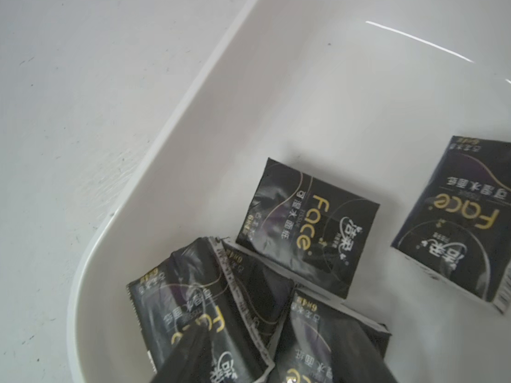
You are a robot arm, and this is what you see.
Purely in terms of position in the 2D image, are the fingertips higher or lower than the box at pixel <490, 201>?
lower
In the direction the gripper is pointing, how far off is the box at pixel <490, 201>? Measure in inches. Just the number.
1.9
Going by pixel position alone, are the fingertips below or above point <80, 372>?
above
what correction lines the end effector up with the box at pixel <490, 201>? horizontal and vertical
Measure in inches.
right: 4.0, up: 0.5
